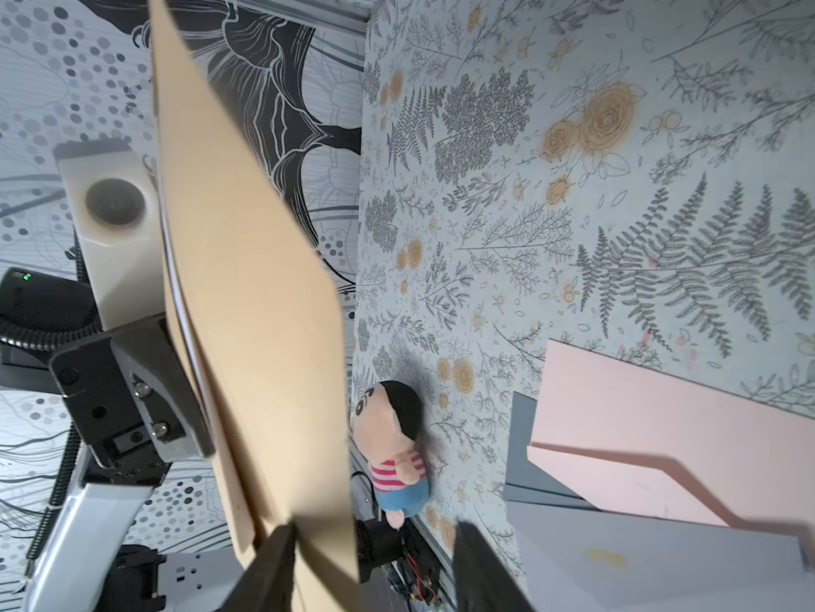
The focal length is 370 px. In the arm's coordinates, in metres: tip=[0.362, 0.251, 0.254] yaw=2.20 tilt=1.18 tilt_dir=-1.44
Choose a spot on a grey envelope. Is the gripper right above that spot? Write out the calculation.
Grey envelope: pixel (662, 591)
Where the gripper would land: (377, 544)
Error right in the image ≈ -0.053 m (measured in the arm's xy plane; from this camera angle, the point appears right of the landing spot)
Error up in the image ≈ -0.106 m
Image right, in the arm's axes = (cos(yaw), sin(yaw)) = (cos(2.20), sin(2.20)) = (-0.589, 0.808)
Image up, in the arm's axes = (-sin(yaw), cos(yaw)) = (-0.808, -0.589)
Move = error right · image right + error up · image up = -0.053 · (-0.589, 0.808) + (-0.106) · (-0.808, -0.589) = (0.117, 0.020) m
Target = tip + move = (0.362, 0.251) + (0.117, 0.020) = (0.479, 0.271) m
Distance to move = √(0.117² + 0.020²) = 0.119 m
Lined up (within 0.02 m)? 0.119 ≥ 0.02, so no
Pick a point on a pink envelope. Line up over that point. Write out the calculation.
Pink envelope: pixel (779, 471)
Where the gripper would land: (377, 544)
Error right in the image ≈ -0.003 m
Error up in the image ≈ -0.020 m (measured in the arm's xy plane; from this camera angle, the point appears above the landing spot)
Image right, in the arm's axes = (cos(yaw), sin(yaw)) = (cos(2.20), sin(2.20)) = (-0.589, 0.808)
Image up, in the arm's axes = (-sin(yaw), cos(yaw)) = (-0.808, -0.589)
Move = error right · image right + error up · image up = -0.003 · (-0.589, 0.808) + (-0.020) · (-0.808, -0.589) = (0.018, 0.009) m
Target = tip + move = (0.362, 0.251) + (0.018, 0.009) = (0.380, 0.260) m
Distance to move = √(0.018² + 0.009²) = 0.02012 m
Lined up already (within 0.02 m)? 0.02012 ≥ 0.02, so no
